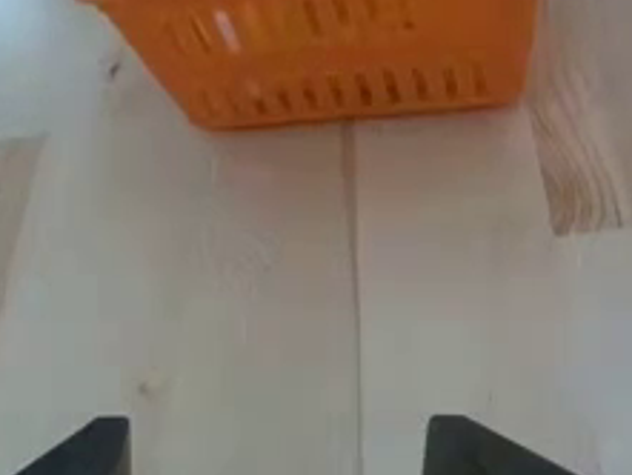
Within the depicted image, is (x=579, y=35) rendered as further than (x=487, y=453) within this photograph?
Yes

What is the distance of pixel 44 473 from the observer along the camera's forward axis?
3.27 inches

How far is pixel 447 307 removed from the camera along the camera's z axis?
0.690 feet

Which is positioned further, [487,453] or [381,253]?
[381,253]

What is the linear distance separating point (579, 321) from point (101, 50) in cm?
18.6

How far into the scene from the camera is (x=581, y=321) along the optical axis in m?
0.20

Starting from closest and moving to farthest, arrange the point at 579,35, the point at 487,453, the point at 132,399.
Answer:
the point at 487,453 → the point at 132,399 → the point at 579,35

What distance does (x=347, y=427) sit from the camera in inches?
7.67

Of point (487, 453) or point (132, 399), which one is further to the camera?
point (132, 399)

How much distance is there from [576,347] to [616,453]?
25 millimetres

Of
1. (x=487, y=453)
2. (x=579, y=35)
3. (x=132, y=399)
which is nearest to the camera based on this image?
(x=487, y=453)

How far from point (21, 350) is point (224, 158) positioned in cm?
7.7

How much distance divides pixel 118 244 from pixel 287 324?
0.190 ft

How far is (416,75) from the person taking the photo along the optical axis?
0.25 m

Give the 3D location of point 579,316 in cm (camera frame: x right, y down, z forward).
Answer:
(5.4, 1.7, 20.3)

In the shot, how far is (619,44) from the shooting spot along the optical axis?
0.26 metres

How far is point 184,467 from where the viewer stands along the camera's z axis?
196 mm

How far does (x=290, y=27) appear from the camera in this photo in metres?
0.23

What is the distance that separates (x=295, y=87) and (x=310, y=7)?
0.093 ft

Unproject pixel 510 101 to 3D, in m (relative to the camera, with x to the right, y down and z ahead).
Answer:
(0.049, -0.035, 0.251)

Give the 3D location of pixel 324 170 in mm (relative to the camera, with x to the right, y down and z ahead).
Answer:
(1, -17, 248)

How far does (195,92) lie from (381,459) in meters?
0.12

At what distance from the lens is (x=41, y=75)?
1.016ft
